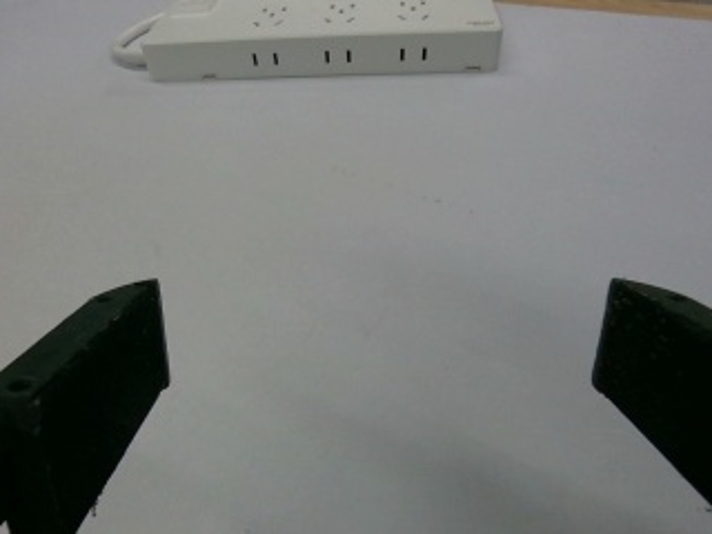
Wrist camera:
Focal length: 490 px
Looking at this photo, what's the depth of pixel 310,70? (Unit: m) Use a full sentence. Pixel 310,70 appears at a camera distance of 0.288 meters.
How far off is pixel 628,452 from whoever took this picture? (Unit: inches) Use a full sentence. Pixel 628,452 is at a depth of 5.2 inches.
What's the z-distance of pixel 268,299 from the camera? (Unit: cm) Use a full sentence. Measured from the camera, pixel 268,299 is 17.4 centimeters away.
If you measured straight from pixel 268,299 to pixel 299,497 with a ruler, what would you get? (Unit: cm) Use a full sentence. A string stretched from pixel 268,299 to pixel 299,497 would measure 7.0 centimeters.
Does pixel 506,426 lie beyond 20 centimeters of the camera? No
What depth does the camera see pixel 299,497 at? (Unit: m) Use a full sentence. Pixel 299,497 sits 0.127 meters from the camera.
